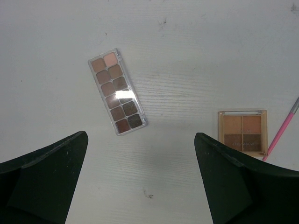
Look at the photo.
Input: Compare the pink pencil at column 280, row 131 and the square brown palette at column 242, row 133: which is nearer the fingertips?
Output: The square brown palette, it's closer.
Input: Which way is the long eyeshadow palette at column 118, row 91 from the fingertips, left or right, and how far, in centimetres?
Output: Estimate: 4.2 cm left.
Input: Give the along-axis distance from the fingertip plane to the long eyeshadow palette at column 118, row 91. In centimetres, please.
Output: Roughly 12.8 cm ahead of the tips.
